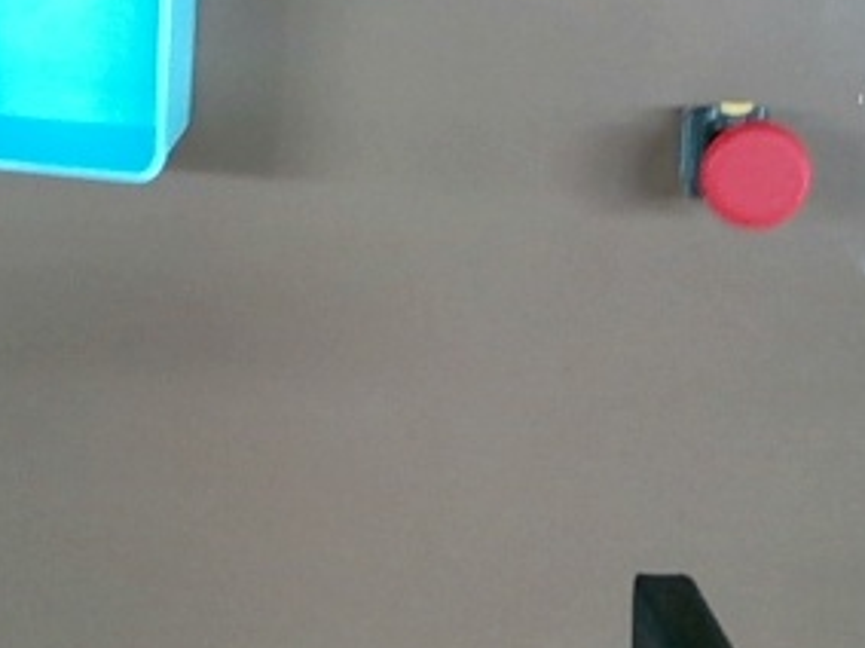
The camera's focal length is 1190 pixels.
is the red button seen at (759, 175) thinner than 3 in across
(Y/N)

Y

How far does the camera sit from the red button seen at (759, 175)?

about 16.5 in

